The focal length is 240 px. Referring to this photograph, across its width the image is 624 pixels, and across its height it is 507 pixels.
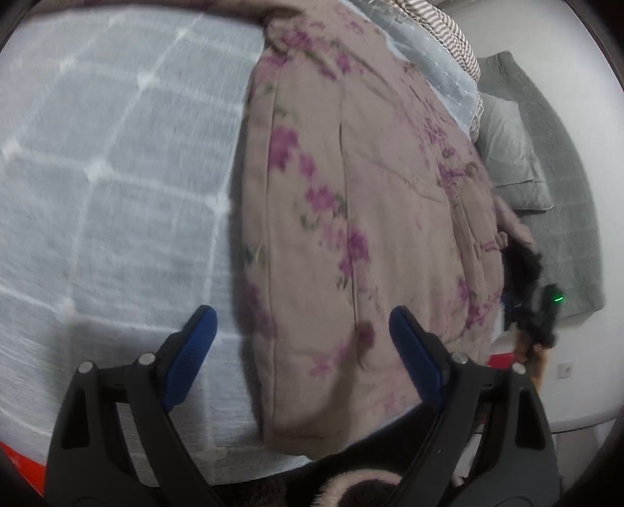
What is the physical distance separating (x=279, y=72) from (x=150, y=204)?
0.120 metres

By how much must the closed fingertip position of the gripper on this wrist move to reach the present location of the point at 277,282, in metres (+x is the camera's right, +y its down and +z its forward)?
(-0.011, -0.019, -0.023)

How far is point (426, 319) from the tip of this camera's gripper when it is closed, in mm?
116

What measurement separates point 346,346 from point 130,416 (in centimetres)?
12.1

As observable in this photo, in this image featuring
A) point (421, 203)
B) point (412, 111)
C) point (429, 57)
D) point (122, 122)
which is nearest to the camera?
point (122, 122)

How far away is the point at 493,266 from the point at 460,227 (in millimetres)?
61

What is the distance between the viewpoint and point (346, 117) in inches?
6.14

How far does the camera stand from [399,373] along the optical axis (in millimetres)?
152

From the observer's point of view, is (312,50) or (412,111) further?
(412,111)

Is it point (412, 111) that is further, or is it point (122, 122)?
point (412, 111)

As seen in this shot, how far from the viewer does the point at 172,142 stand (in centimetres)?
11.1

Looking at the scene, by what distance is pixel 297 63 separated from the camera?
0.141 meters

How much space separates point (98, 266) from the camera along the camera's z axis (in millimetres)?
80

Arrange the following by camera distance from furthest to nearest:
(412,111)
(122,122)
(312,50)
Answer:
1. (412,111)
2. (312,50)
3. (122,122)

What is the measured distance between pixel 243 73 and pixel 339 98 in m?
0.077

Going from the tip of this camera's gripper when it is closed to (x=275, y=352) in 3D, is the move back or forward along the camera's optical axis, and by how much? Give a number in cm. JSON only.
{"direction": "back", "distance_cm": 2.7}

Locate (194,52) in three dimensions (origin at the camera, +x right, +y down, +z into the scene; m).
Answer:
(-0.082, -0.146, 0.123)

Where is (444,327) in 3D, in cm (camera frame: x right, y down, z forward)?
(13.5, 7.7, 19.1)

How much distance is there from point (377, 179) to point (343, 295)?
0.293ft

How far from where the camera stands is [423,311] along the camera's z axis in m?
0.176

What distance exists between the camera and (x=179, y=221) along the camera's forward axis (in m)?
0.109

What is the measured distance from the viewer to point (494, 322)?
0.210 meters

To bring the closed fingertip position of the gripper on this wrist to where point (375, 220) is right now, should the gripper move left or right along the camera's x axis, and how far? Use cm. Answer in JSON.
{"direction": "right", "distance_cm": 4.8}

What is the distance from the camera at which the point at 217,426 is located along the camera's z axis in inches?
3.73

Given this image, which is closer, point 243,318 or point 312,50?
point 243,318

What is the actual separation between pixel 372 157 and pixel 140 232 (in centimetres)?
15.8

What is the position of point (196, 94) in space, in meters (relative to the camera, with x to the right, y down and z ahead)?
(-0.069, -0.098, 0.122)
